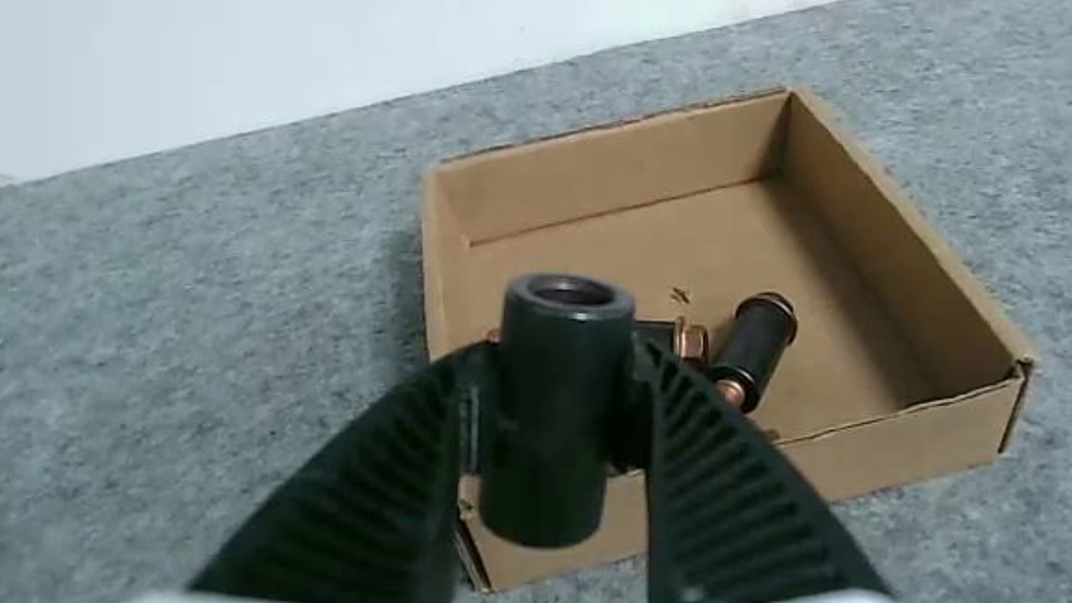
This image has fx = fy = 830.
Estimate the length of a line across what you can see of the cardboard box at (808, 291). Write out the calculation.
Actual size ≈ 20.3 cm
Opposite edges: (448, 163), (1028, 370)
Apparent size = √((1028 − 448)² + (370 − 163)²) = 616 px
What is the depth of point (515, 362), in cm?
11.5
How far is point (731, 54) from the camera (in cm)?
45.4
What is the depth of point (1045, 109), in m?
0.375
